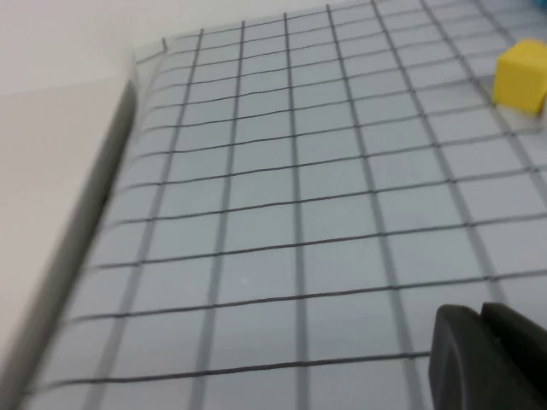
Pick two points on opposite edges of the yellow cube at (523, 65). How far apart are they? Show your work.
True span ~ 4.8 cm
Opposite edges: (518, 108), (526, 40)
Span in the image = sqrt((526 - 518)**2 + (108 - 40)**2) = 68 px
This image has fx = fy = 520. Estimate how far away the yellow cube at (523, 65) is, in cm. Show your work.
Depth = focal length * true span / span in the image = 520 * 4.8 / 68 = 36.7 cm
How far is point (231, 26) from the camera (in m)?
0.648
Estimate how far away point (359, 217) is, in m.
0.336
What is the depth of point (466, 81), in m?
0.450
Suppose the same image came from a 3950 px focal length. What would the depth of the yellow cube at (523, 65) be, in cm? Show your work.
Depth = focal length * true span / span in the image = 3950 * 4.8 / 68 = 278.8 cm
